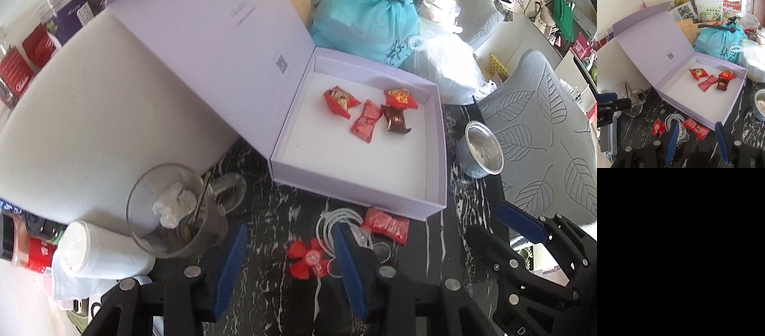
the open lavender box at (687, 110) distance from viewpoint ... 25.7 cm
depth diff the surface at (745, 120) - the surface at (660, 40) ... -8.1 cm
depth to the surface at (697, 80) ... 37.3 cm
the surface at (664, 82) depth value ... 33.5 cm
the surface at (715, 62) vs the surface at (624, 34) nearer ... the surface at (624, 34)
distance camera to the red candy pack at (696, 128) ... 24.2 cm
